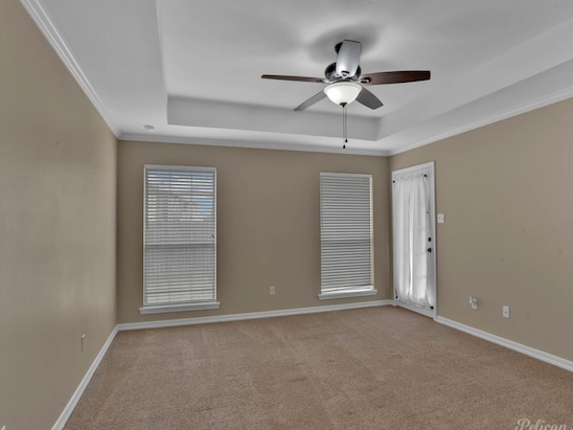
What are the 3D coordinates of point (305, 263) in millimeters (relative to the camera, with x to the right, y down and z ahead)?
(293, 720, 5350)

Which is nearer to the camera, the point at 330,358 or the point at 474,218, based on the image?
the point at 330,358

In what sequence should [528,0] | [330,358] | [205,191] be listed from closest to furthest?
[528,0] < [330,358] < [205,191]

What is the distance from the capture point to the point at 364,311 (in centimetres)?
535

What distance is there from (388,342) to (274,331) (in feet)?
4.50

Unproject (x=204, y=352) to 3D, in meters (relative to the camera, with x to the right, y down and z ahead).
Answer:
(-0.85, 1.42, 3.75)

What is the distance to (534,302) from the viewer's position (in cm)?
344

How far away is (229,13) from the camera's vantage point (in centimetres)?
251

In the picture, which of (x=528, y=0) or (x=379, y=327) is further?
(x=379, y=327)

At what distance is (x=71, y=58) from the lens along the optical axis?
8.26 ft

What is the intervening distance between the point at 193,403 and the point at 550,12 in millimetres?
3774

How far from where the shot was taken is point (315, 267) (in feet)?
17.7

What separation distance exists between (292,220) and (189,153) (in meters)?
1.72

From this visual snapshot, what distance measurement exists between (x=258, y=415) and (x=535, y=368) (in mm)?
2522

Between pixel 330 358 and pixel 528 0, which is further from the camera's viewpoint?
pixel 330 358

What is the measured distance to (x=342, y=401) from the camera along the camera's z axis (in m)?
2.66

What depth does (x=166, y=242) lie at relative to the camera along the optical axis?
480cm

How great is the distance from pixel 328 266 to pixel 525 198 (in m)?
2.79

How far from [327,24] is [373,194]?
11.4 ft

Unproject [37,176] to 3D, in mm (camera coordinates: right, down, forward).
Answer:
(-1385, -215, 2033)

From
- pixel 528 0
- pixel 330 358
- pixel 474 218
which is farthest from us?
pixel 474 218

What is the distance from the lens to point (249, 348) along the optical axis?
381cm

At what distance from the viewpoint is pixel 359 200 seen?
5.71 metres
